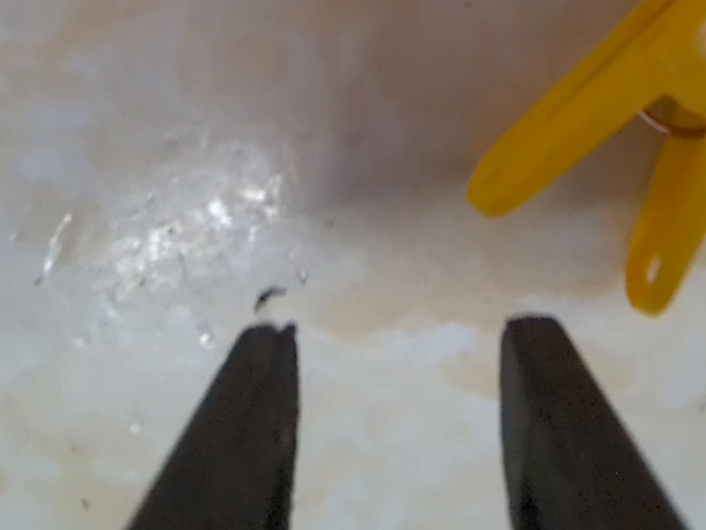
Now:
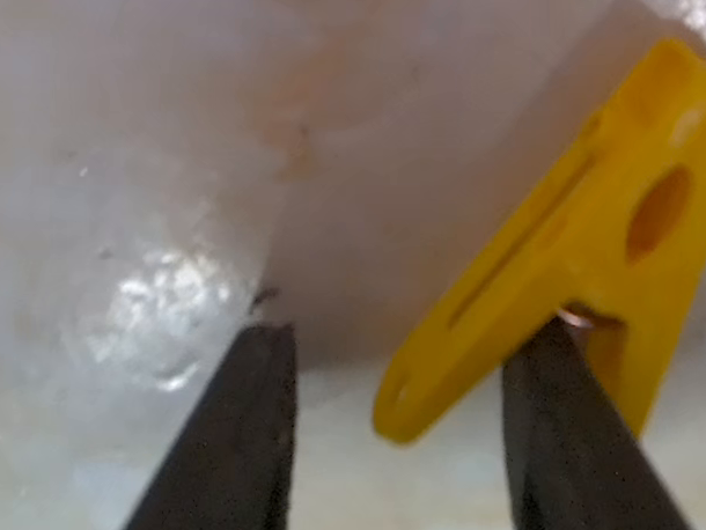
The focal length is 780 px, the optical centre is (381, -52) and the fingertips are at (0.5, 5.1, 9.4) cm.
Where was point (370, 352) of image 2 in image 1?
[490, 121]
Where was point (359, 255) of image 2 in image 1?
[492, 26]
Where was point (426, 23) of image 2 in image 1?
out of view
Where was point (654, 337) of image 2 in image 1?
out of view
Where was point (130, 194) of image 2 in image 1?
out of view
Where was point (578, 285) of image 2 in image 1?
[670, 83]
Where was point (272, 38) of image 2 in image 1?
out of view
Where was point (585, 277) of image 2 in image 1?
[677, 76]
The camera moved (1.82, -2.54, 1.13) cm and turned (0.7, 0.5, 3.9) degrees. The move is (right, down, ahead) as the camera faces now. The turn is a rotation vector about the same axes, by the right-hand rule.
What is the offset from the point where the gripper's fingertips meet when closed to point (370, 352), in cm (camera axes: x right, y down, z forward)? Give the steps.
Match in image 1: (490, 121)
Lens distortion: small
Without the rotation = (490, 121) rotated by (-0.7, -0.5, -3.9) degrees = (495, 123)
Disparity in y = 123 - 352 = -229 px
Pixels from centre = 123 - (-52) = 175 px
Depth = (focal length * move down - pixels from centre * move ahead) / disparity = (780 * (-2.54) - 175 * 1.13) / (-229) = (-1981.2 - 197.75) / (-229) = -2178.95 / (-229) = 9.5 cm
Right of the camera ~ -0.1 cm
Down from the camera ~ 4.6 cm
Offset = (right, down, depth) - fingertips = (-0.1, 4.6, 9.5) - (0.5, 5.1, 9.4) = (-0.6, -0.5, 0.1) cm
Between the fingers? yes
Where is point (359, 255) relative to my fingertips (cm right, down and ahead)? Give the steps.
Match in image 1: (492, 26)
Lens distortion: small
Without the rotation = (492, 26) rotated by (-0.7, -0.5, -3.9) degrees = (491, 28)
Disparity in y = 28 - 255 = -227 px
Pixels from centre = 28 - (-52) = 80 px
Depth = (focal length * move down - pixels from centre * move ahead) / disparity = (780 * (-2.54) - 80 * 1.13) / (-227) = (-1981.2 - 90.4) / (-227) = -2071.6 / (-227) = 9.1 cm
Right of the camera ~ -0.3 cm
Down from the camera ~ 3.4 cm
Offset = (right, down, depth) - fingertips = (-0.3, 3.4, 9.1) - (0.5, 5.1, 9.4) = (-0.8, -1.7, -0.3) cm
Between the fingers? maybe
